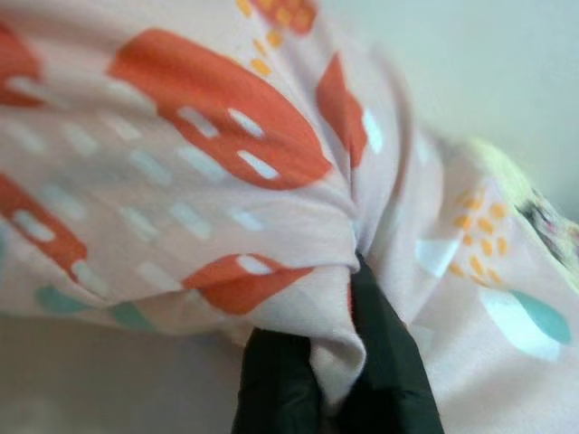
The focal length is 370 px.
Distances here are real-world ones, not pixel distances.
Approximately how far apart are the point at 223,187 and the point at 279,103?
2.2 centimetres

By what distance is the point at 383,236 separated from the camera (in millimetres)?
101

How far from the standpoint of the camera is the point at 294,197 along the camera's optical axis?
0.07m

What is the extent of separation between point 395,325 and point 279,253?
24 mm

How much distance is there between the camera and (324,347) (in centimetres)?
6.2

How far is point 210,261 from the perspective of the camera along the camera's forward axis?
63 millimetres

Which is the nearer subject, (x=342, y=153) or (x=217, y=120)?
(x=217, y=120)

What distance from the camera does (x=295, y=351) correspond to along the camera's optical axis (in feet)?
0.20

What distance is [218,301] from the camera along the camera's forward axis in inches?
2.46

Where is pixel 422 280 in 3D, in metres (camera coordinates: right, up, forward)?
(0.036, -0.018, 0.102)

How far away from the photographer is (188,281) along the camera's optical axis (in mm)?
62

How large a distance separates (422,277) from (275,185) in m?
0.06

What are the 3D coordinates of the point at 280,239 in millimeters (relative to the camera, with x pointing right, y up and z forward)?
(-2, -4, 64)

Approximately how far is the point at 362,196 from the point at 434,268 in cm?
3.3

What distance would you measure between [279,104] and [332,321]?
0.144ft

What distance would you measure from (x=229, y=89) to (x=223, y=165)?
0.01 metres

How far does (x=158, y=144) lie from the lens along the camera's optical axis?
66 mm

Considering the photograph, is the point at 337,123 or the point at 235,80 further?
the point at 337,123

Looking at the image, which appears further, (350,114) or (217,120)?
(350,114)

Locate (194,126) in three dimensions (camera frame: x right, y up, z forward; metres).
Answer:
(-0.018, 0.016, 0.067)

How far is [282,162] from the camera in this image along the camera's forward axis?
0.224ft
